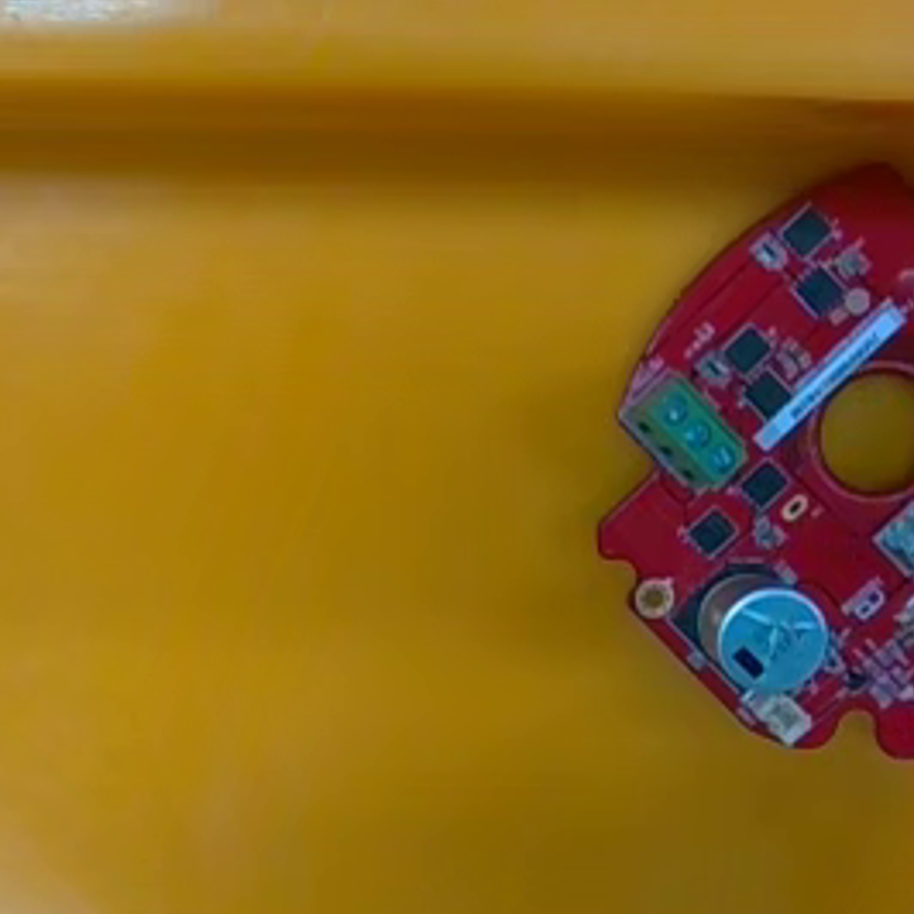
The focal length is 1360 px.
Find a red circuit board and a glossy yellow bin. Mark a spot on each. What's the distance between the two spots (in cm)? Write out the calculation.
Red circuit board: pixel (867, 269), depth ≈ 20.2 cm
Glossy yellow bin: pixel (60, 314), depth ≈ 20.6 cm
Offset across the image ≈ 12.2 cm
Depth offset = 20.6 - 20.2 = 0.4 cm
Straight-line distance = sqrt(offset across the image^2 + depth offset^2) = sqrt(12.2^2 + 0.4^2) = 12.2 cm
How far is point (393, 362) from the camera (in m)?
0.21
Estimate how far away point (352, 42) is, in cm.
13.4
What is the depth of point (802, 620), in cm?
19.7
